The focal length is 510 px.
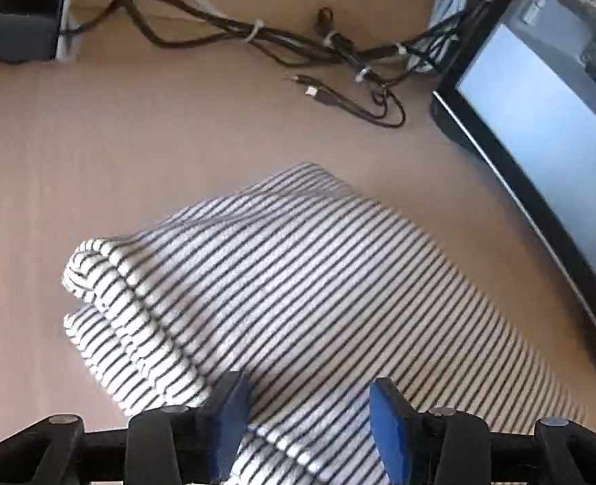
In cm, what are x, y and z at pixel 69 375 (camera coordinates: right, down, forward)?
(-9.3, 5.3, 18.8)

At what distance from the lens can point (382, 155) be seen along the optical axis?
1.315ft

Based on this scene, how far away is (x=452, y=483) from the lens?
0.07 metres

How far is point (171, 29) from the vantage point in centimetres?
37.8

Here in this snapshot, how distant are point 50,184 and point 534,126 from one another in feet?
1.23

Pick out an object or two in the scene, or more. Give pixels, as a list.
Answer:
- black-and-white striped garment [305, 307]

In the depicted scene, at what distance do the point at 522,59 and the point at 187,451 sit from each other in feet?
1.43

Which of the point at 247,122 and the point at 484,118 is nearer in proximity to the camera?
the point at 247,122

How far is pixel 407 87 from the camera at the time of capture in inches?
19.73

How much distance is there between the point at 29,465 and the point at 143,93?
29.5 cm

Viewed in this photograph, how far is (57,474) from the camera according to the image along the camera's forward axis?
70mm

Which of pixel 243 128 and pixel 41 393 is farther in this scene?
pixel 243 128

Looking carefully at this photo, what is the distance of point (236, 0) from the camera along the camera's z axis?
0.41 metres

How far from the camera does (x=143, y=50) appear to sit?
0.36 metres

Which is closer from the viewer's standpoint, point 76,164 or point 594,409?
point 76,164

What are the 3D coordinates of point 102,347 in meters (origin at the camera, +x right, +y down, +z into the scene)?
(-0.071, 0.038, 0.172)

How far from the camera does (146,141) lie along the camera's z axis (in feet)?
0.98

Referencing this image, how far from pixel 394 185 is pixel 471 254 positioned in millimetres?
78
